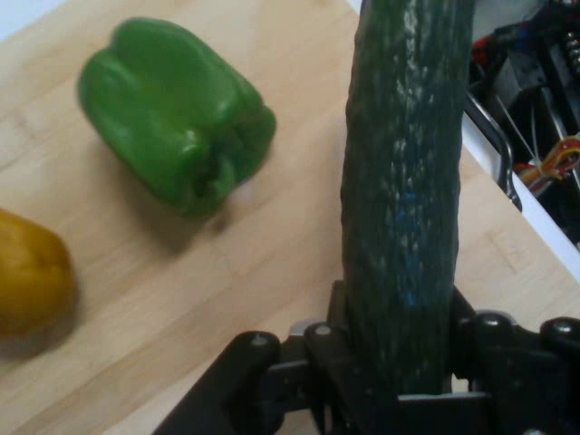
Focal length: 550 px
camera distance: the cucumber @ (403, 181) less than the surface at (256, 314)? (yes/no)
yes
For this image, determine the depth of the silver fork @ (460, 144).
No silver fork in view, so I can't say.
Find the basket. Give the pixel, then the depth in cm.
The camera can't see the basket from here.
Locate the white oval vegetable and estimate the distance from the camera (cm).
I don't see a white oval vegetable.
